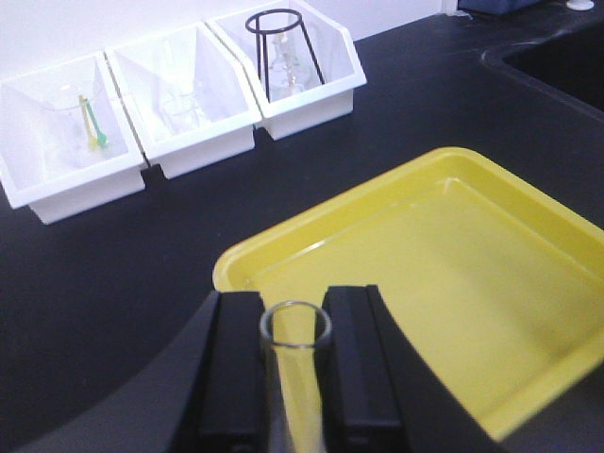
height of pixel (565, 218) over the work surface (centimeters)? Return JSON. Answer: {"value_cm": 3.3}
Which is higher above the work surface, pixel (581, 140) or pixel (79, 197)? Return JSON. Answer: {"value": "pixel (79, 197)"}
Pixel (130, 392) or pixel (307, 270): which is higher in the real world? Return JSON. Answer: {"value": "pixel (130, 392)"}
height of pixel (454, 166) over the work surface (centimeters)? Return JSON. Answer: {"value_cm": 1.9}
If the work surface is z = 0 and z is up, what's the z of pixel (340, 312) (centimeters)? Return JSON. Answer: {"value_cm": 28.4}
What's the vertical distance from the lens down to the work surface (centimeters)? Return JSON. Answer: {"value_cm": 37.4}
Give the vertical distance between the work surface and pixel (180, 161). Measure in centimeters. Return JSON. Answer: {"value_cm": 2.4}
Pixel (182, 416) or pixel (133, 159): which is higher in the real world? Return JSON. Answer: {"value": "pixel (182, 416)"}
